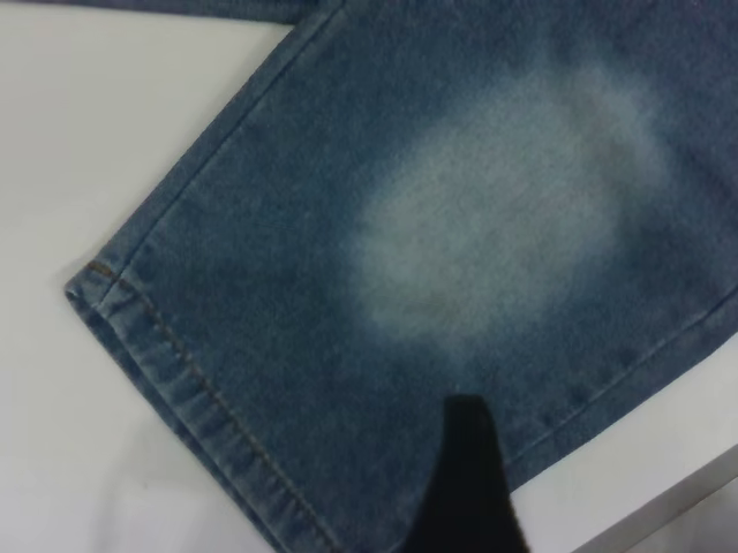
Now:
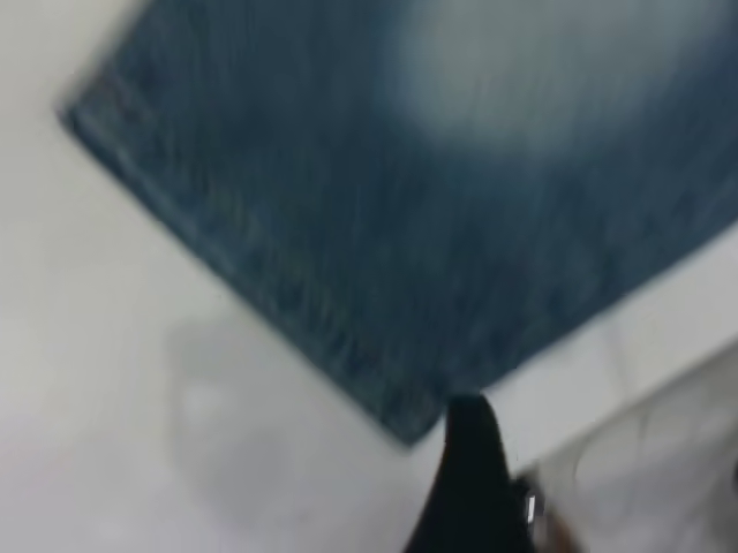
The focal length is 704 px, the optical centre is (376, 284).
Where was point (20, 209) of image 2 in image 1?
[42, 359]
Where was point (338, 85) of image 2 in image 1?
[322, 291]
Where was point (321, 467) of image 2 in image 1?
out of view
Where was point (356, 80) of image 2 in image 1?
[337, 289]
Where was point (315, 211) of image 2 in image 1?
[289, 388]
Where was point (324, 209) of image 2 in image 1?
[297, 387]
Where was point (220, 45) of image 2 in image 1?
[235, 251]
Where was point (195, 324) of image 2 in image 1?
[171, 474]
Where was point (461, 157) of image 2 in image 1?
[413, 358]
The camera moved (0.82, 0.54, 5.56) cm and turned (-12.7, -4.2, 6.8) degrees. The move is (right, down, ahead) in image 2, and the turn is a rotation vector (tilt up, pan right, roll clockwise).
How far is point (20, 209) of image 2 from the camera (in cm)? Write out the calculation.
Same point in image 1: (42, 359)
Lens distortion: small
Corrected for the turn = (42, 359) rotated by (12.7, 4.2, -6.8) degrees = (106, 238)
Disparity in x = 106 - 20 = 86 px
Pixels from centre = 106 - 376 = -270 px
Depth = (focal length * move right - pixels from centre * move ahead) / disparity = (704 * 0.82 - (-270) * 5.56) / 86 = (577.28 - (-1501.2)) / 86 = 2078.48 / 86 = 24.2 cm
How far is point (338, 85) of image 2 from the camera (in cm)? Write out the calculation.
Same point in image 1: (322, 291)
Lens distortion: small
Corrected for the turn = (322, 291) rotated by (12.7, 4.2, -6.8) degrees = (365, 137)
Disparity in y = 137 - 85 = 52 px
Pixels from centre = 137 - 284 = -147 px
Depth = (focal length * move down - pixels from centre * move ahead) / disparity = (704 * 0.54 - (-147) * 5.56) / 52 = (380.16 - (-817.32)) / 52 = 1197.48 / 52 = 23.0 cm
